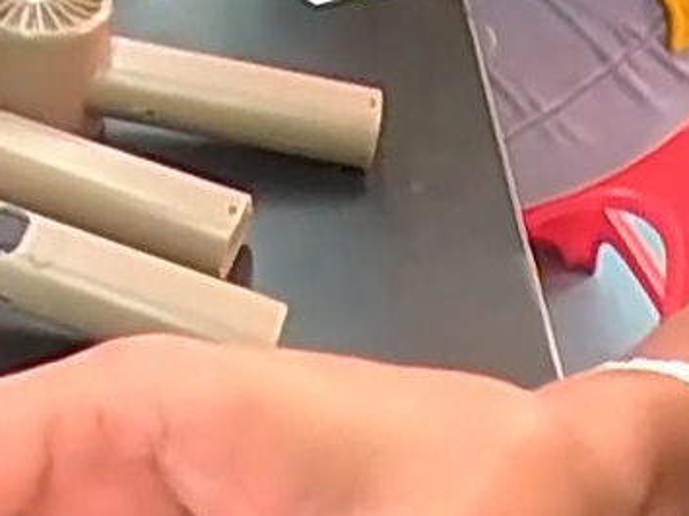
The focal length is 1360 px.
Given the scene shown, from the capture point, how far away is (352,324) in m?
0.542

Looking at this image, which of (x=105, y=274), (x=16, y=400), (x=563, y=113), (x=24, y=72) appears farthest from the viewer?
(x=563, y=113)

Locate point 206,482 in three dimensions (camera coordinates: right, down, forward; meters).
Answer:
(-0.018, 0.030, 0.181)

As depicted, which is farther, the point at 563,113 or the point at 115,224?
the point at 563,113

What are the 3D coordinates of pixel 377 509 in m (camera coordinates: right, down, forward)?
(0.004, 0.034, 0.184)

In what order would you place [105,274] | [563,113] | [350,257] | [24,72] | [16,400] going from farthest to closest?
[563,113] > [350,257] > [24,72] > [105,274] > [16,400]

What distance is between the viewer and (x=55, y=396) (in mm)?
179

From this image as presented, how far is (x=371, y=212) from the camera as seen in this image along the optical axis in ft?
1.682

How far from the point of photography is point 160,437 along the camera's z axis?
0.179m

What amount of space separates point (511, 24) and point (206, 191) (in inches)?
15.39

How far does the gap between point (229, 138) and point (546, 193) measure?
42.9 cm

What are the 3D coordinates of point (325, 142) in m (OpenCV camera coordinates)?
(-0.007, -0.043, 0.508)

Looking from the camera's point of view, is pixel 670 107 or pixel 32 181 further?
pixel 670 107

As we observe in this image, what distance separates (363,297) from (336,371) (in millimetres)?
331

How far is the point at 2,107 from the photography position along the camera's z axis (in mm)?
475

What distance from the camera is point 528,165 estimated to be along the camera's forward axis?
2.738ft

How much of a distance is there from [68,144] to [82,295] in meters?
0.070

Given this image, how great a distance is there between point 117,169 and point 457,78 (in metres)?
0.216

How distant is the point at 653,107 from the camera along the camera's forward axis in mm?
893

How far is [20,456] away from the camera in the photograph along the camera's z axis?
0.176 metres

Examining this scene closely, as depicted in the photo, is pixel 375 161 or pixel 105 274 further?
pixel 375 161

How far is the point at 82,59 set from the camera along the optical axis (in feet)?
1.557
